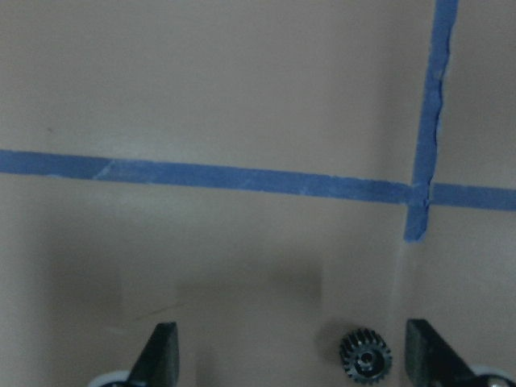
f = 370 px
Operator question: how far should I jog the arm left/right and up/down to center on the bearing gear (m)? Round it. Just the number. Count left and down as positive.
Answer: (-0.04, 0.02)
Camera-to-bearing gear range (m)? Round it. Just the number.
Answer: 0.17
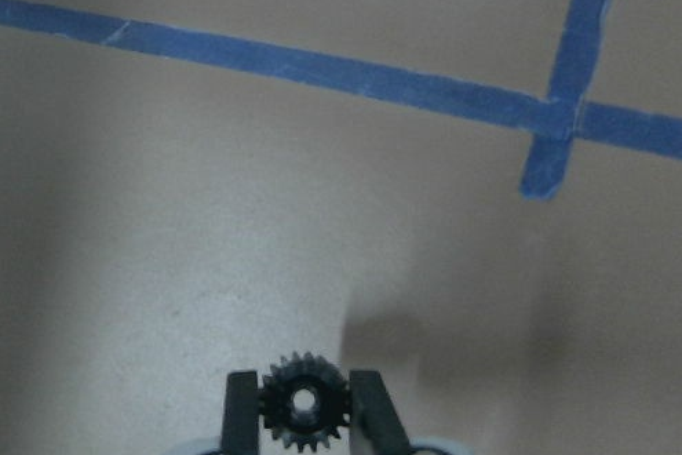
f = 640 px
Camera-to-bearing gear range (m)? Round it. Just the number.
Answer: 0.16
